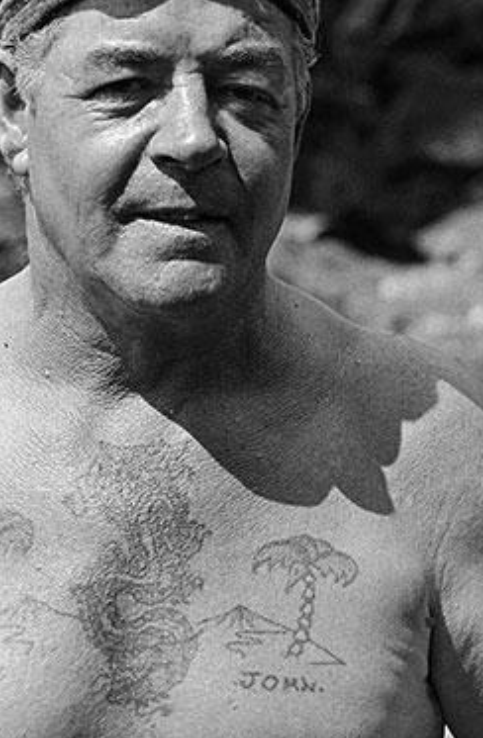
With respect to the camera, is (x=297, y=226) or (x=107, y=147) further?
(x=297, y=226)

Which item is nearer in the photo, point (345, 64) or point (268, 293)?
point (268, 293)

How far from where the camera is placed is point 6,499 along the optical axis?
236 cm

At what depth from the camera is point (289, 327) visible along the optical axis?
2486 millimetres

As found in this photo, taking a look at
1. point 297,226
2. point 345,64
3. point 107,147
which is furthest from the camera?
point 345,64

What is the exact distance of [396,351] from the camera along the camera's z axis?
2541mm

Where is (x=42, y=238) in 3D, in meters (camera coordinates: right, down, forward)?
(-0.23, -0.15, 2.37)

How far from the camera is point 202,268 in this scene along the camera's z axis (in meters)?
2.21

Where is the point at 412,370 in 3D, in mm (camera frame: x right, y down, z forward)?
(208, 3, 2516)

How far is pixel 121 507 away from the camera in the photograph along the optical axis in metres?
2.36

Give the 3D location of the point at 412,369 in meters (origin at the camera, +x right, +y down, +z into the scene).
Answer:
(0.21, 0.00, 2.52)

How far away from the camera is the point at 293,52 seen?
2.35 metres

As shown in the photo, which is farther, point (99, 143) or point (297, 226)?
point (297, 226)

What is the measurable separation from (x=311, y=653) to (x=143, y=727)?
0.21 meters

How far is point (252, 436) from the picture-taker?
241 cm

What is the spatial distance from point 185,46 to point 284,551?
58 centimetres

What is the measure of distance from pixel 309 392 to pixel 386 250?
36.1 feet

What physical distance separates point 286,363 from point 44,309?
0.96 ft

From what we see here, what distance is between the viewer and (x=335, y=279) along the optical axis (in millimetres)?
12851

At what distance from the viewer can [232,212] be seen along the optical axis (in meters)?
2.23

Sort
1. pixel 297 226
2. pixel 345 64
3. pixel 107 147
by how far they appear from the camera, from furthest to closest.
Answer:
pixel 345 64
pixel 297 226
pixel 107 147

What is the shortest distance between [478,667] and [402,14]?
15417 mm

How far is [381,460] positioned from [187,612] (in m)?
0.30
